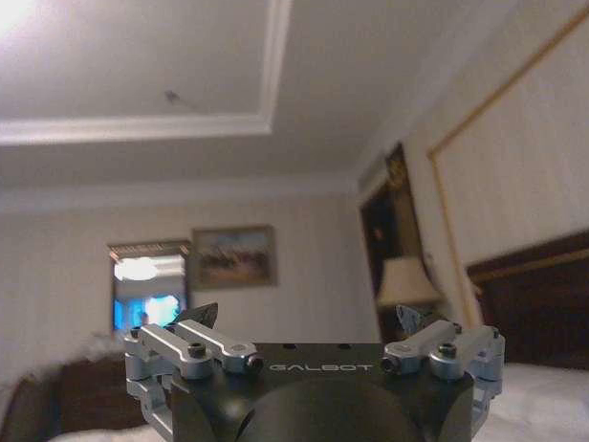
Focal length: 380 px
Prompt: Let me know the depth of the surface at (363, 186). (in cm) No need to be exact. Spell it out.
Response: three hundred eighty-seven centimetres

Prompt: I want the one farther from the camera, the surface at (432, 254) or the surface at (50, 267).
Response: the surface at (50, 267)

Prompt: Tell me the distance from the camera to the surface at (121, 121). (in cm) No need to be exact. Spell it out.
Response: two hundred eighty-three centimetres

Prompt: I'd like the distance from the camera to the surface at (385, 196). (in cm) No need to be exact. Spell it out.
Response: three hundred forty centimetres

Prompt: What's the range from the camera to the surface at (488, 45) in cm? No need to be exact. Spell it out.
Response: one hundred ninety-four centimetres

